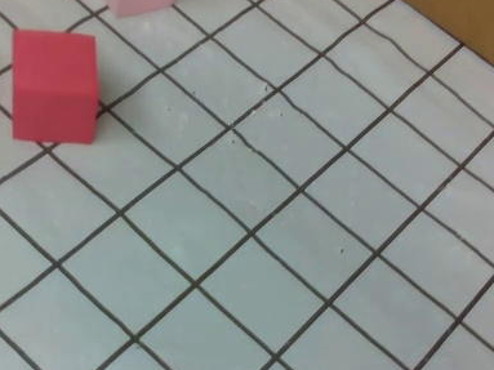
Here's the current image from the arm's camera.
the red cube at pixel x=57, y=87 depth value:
346 mm.
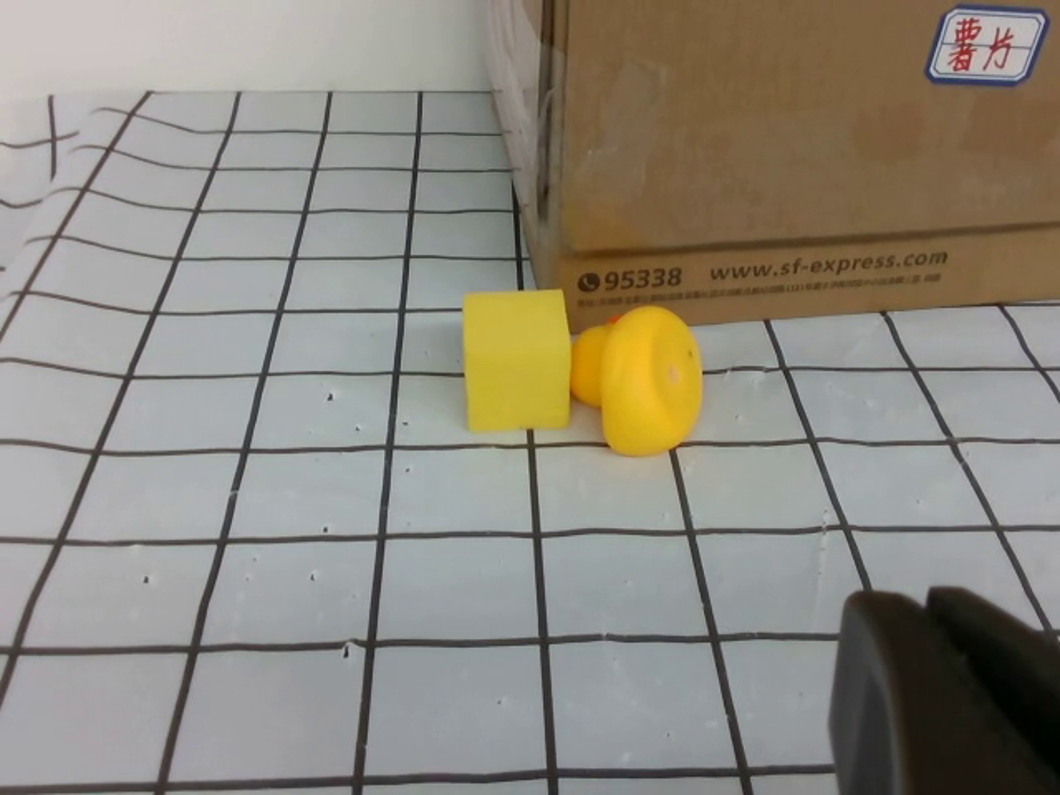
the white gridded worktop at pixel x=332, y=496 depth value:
322 mm.
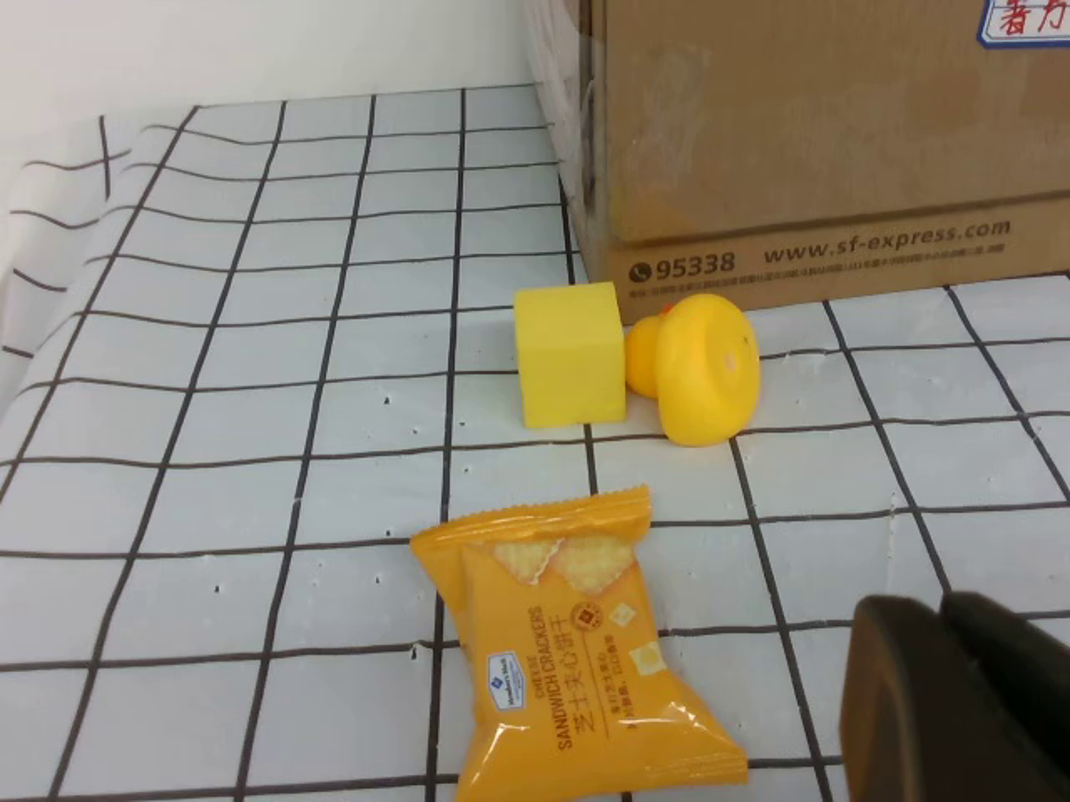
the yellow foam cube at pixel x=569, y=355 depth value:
329 mm.
